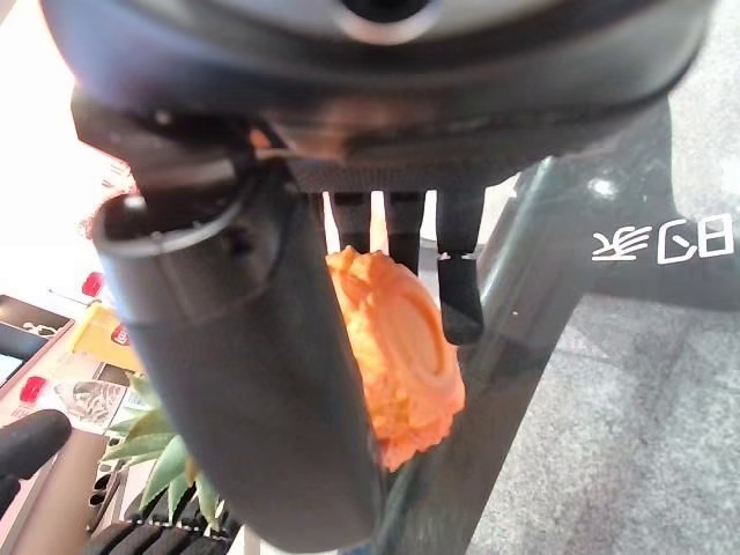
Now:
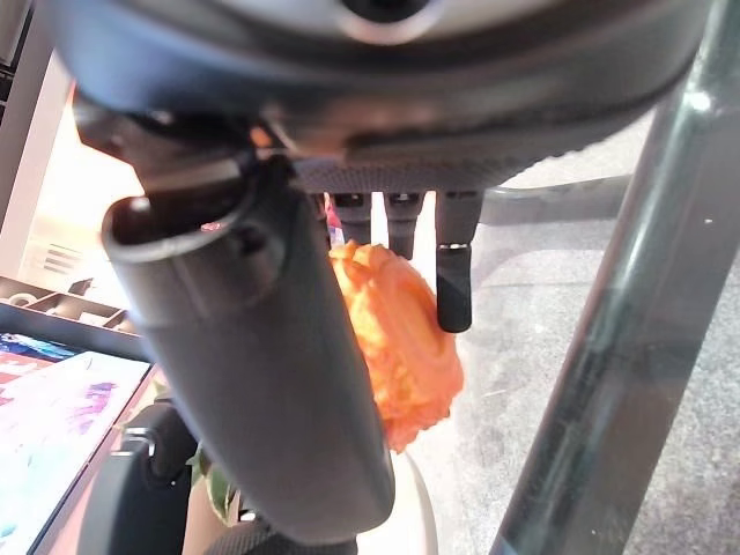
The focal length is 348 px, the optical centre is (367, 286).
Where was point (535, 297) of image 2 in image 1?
hidden
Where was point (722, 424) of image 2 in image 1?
[562, 482]
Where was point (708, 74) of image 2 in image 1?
[544, 182]
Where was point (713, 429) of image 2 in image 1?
[556, 486]
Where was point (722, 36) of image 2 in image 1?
hidden
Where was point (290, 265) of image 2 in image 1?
on the gripper
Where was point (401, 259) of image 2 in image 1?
moved
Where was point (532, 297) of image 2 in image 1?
hidden
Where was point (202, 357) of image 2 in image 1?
on the gripper
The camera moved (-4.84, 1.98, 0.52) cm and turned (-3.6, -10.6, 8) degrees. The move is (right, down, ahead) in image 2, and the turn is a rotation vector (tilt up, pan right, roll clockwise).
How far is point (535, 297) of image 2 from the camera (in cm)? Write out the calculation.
Same point in image 1: hidden, so can't triangulate
Depth by eye ≈ 61.9 cm
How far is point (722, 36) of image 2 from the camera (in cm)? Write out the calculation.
Same point in image 1: hidden, so can't triangulate
Depth by eye ≈ 18.7 cm
